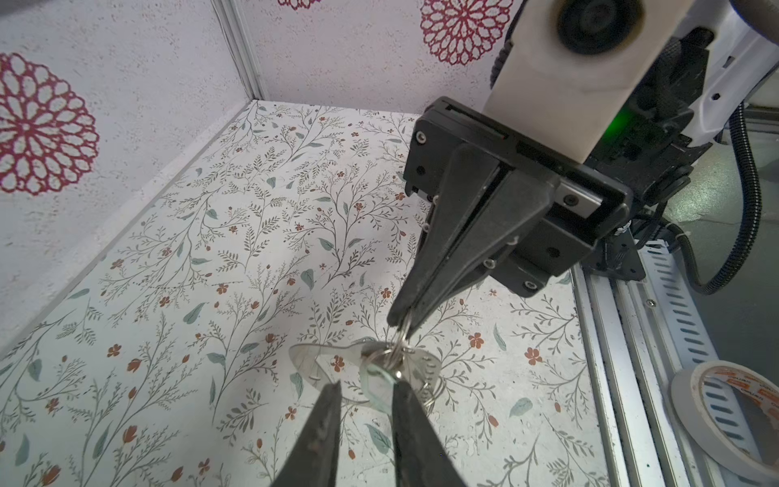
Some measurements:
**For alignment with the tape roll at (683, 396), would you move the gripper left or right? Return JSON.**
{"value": "right"}

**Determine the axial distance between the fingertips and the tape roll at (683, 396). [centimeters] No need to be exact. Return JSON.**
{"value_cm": 11}

